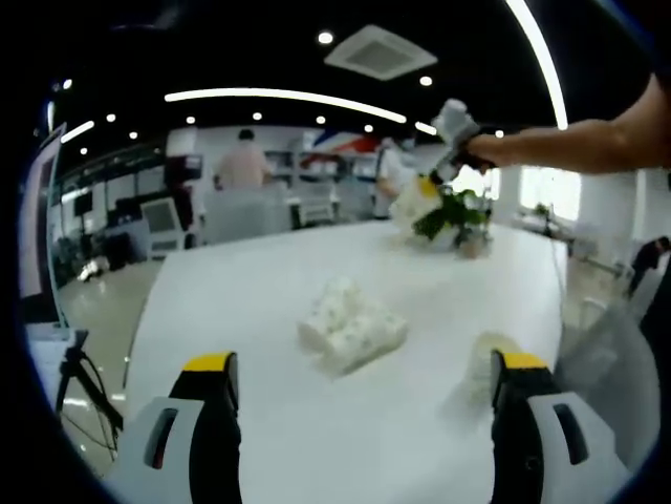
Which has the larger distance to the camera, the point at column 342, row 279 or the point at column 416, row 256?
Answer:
The point at column 416, row 256
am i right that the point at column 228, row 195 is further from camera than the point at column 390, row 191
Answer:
No
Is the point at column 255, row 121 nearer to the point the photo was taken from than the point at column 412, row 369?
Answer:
No
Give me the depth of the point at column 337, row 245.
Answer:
Approximately 0.95 metres
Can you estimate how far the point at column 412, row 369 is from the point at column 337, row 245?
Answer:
Approximately 0.70 metres
